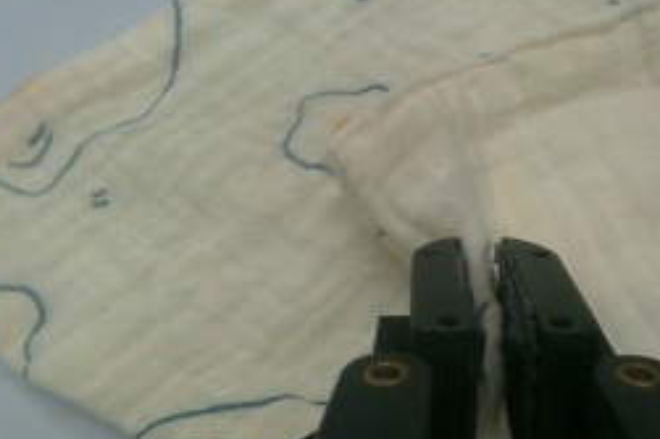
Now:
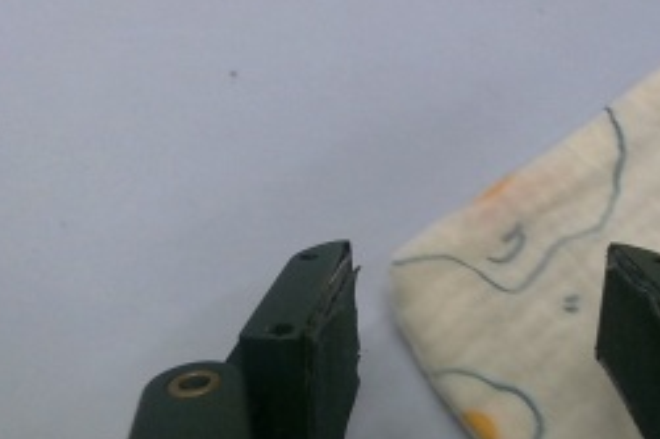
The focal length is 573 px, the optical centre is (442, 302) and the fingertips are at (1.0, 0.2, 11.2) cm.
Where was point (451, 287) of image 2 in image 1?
out of view
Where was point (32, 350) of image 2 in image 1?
out of view
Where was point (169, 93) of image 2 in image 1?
out of view
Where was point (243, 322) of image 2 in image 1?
out of view
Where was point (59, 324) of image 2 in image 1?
out of view
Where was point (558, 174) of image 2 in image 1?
[95, 70]
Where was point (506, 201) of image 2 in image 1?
[26, 102]
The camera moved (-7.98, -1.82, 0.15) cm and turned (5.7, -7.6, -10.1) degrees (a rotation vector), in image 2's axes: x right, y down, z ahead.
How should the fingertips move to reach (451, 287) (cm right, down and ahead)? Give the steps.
Match in image 1: out of view, so can't triangulate
Estimated depth: about 12.9 cm
Right of the camera = (x - centre x) * depth / focal length = (451 - 442) * 12.9 / 573 = 0.2 cm
Down from the camera = (y - centre y) * depth / focal length = (287 - 302) * 12.9 / 573 = -0.3 cm
Offset = (right, down, depth) - fingertips = (0.2, -0.3, 12.9) - (1.0, 0.2, 11.2) = (-0.8, -0.5, 1.7) cm
Between the fingers? no
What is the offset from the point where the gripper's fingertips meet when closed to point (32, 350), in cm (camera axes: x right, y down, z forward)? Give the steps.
Match in image 1: out of view, so can't triangulate
Estimated depth: about 11.8 cm
Right of the camera = (x - centre x) * depth / focal length = (32 - 442) * 11.8 / 573 = -8.4 cm
Down from the camera = (y - centre y) * depth / focal length = (350 - 302) * 11.8 / 573 = 1.0 cm
Offset = (right, down, depth) - fingertips = (-8.4, 1.0, 11.8) - (1.0, 0.2, 11.2) = (-9.4, 0.8, 0.6) cm
Between the fingers? no
